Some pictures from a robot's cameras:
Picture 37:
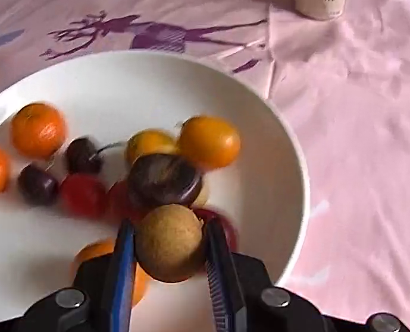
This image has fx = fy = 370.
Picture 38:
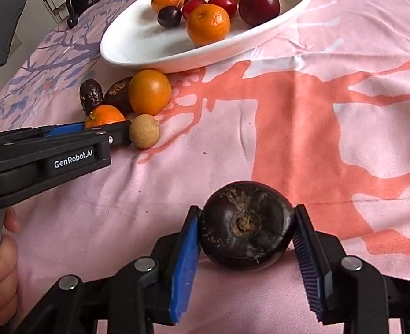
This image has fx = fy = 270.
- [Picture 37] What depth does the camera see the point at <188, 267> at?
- 110mm.
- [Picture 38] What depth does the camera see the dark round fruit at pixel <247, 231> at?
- 107mm.
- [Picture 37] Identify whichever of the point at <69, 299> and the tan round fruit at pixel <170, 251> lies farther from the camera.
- The tan round fruit at pixel <170, 251>.
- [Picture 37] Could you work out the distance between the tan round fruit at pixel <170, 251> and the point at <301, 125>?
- 202mm.
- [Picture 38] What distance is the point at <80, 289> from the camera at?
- 71mm.
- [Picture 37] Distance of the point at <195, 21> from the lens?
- 385mm.
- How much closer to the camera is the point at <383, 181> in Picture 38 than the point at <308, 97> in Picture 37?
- 177mm.
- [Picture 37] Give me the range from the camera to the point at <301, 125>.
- 283mm.
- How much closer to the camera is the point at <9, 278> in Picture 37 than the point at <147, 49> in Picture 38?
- 84mm.
